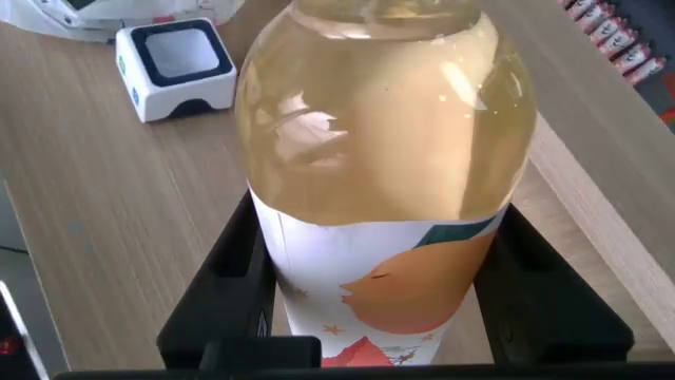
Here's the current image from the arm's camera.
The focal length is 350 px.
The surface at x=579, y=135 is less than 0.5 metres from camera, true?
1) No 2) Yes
2

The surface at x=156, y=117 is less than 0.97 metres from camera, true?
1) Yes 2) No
1

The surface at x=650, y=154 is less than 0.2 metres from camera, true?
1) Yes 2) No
2

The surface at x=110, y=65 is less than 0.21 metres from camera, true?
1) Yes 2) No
2

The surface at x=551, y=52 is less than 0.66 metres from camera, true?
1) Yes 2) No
1

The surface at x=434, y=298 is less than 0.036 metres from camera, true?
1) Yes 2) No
2

